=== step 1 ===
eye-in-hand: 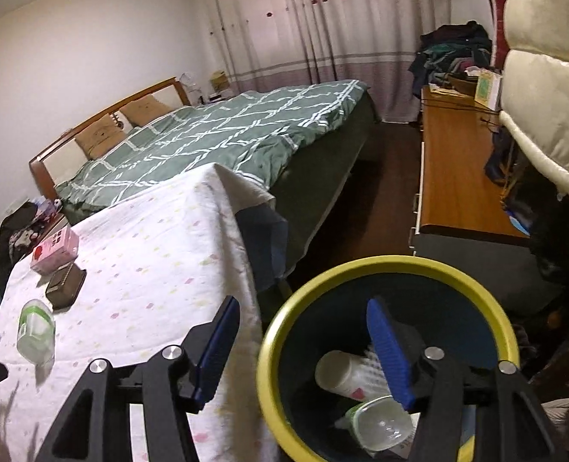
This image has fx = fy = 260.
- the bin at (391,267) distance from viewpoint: 26 cm.
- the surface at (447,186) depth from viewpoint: 53 cm.
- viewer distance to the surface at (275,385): 19 cm.
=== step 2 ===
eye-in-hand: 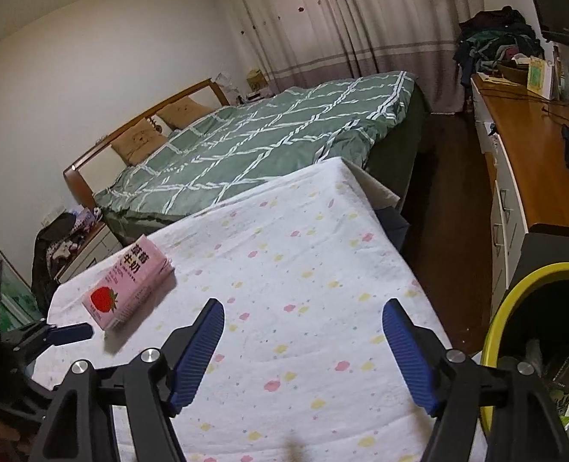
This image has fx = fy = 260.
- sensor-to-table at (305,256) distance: 24 cm.
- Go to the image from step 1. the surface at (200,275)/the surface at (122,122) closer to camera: The surface at (200,275).
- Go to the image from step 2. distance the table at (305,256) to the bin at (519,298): 21 cm.
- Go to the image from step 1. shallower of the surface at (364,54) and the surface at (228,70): The surface at (364,54).
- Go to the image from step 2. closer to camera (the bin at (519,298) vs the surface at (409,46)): The bin at (519,298).
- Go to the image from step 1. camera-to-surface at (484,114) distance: 86 cm.
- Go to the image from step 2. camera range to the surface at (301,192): 30 cm.
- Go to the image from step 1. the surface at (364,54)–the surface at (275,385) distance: 280 cm.
